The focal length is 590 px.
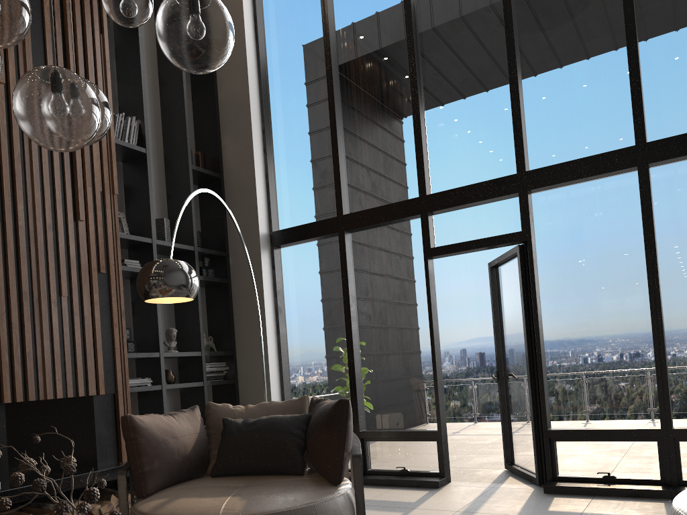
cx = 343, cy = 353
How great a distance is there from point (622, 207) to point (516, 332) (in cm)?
129

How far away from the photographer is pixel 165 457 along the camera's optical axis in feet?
11.8

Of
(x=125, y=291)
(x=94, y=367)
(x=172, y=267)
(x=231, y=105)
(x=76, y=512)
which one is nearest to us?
(x=172, y=267)

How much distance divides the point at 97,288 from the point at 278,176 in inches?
93.7

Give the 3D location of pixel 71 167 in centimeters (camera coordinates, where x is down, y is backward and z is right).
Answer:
(-141, -447, -207)

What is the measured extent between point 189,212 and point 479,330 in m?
18.4

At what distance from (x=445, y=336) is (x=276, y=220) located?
58.9 ft

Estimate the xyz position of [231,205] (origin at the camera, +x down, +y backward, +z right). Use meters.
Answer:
(-1.53, -6.08, -1.16)

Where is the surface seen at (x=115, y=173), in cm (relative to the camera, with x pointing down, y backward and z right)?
(-146, -477, -185)

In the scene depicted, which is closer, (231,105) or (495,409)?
(231,105)

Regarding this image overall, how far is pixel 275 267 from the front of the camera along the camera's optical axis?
600 cm

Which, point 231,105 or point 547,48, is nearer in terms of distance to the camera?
point 547,48

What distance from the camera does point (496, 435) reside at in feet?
26.3

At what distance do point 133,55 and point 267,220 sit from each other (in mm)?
1889

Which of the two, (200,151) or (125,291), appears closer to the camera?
(125,291)

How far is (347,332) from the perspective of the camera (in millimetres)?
5552

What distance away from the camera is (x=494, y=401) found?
961 centimetres

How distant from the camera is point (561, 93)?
4.61 meters

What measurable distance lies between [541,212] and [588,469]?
2047 mm

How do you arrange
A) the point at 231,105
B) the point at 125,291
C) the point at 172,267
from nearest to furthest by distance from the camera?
the point at 172,267
the point at 125,291
the point at 231,105

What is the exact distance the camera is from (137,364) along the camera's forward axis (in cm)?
539

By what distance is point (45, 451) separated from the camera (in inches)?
173

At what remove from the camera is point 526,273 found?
4.75 m
